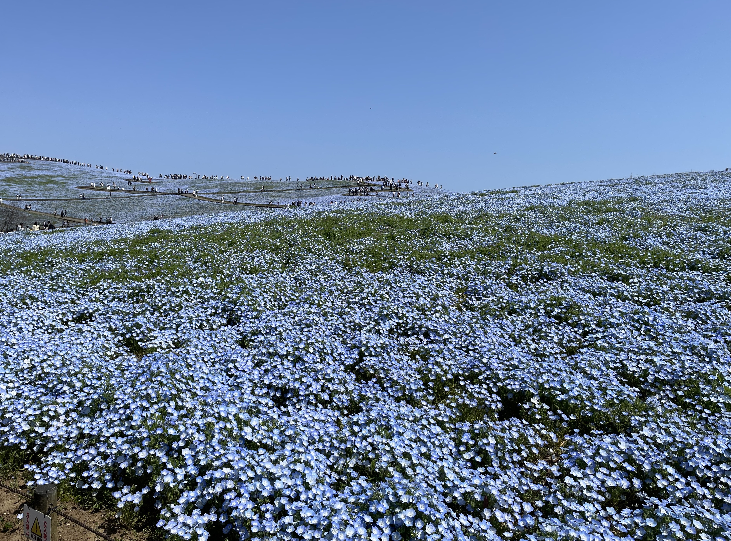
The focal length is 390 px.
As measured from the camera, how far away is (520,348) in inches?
360

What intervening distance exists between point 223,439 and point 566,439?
5.60 meters

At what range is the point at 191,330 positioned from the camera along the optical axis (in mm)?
9852

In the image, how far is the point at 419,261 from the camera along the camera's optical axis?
1552 centimetres

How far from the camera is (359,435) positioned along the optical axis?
604 centimetres

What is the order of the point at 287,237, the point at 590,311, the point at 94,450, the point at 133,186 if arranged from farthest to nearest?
the point at 133,186 → the point at 287,237 → the point at 590,311 → the point at 94,450

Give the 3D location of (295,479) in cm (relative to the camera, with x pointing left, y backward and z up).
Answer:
(91, -500, -270)

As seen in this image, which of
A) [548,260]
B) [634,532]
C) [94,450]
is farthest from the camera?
[548,260]

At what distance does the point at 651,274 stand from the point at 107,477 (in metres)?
15.8

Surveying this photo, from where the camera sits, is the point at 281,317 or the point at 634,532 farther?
the point at 281,317

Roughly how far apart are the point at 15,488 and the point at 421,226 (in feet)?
61.5

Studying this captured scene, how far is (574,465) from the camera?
5.75 m

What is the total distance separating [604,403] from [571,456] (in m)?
1.61

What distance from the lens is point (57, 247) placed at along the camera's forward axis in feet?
63.1

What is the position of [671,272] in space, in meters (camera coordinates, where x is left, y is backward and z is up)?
(-10.54, -13.34, -0.08)

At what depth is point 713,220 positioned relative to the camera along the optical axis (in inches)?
789

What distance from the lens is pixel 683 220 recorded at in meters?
20.5

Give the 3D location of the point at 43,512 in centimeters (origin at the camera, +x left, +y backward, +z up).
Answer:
(340, -410, -255)

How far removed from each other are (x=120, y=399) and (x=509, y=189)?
1631 inches

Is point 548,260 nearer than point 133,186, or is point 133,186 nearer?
point 548,260

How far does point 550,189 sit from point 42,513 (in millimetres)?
43667

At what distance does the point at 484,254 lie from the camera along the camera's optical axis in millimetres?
16203

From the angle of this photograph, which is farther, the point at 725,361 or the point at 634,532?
the point at 725,361
